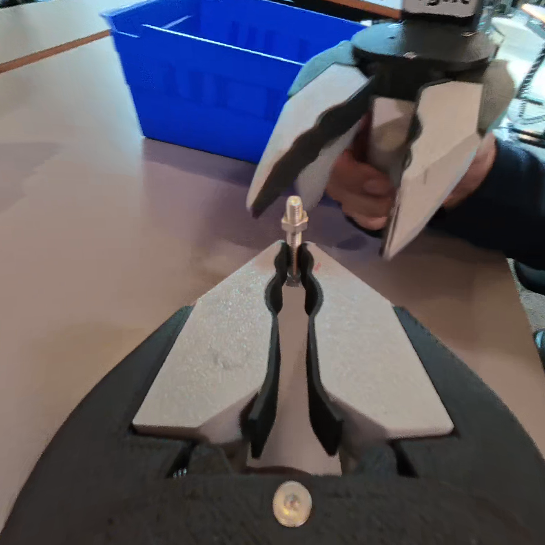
<question>Please compare point (34, 111) and point (229, 107) and say which is nearer to the camera.
A) point (34, 111) B) point (229, 107)</question>
<answer>B</answer>
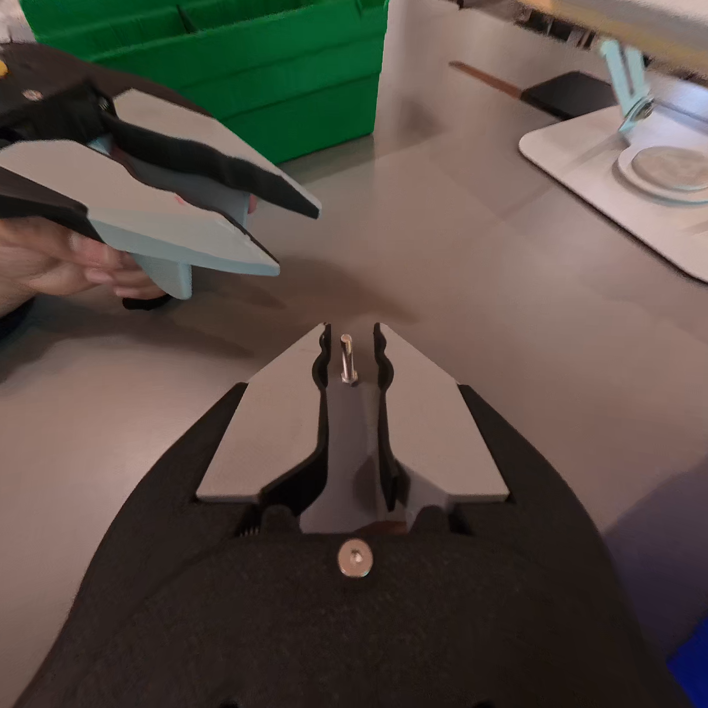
<question>Please compare point (416, 605) and point (556, 195) and say which is nearer to the camera.
A) point (556, 195) B) point (416, 605)</question>
<answer>B</answer>
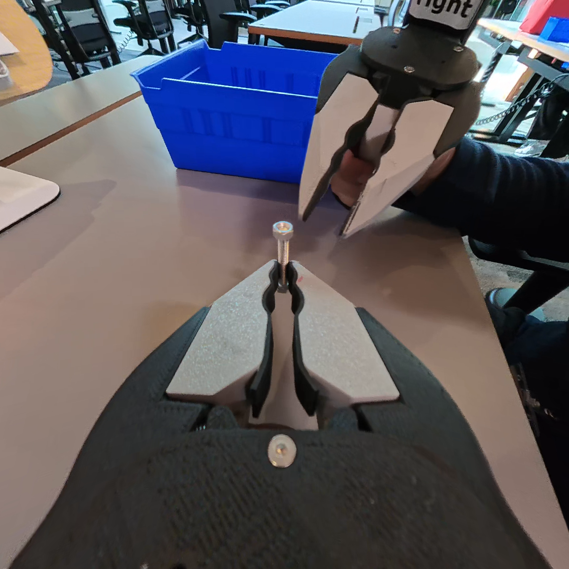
<question>Please compare point (460, 117) and point (514, 328) and say which is nearer to the camera.
A) point (514, 328) B) point (460, 117)</question>
<answer>B</answer>
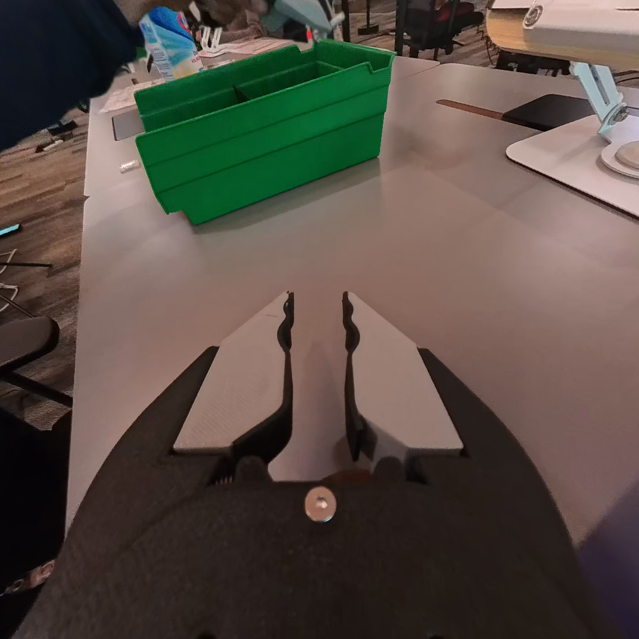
<question>Please compare point (200, 220) and point (627, 522) and say which is nearer to the camera.
A) point (627, 522) B) point (200, 220)</question>
<answer>A</answer>
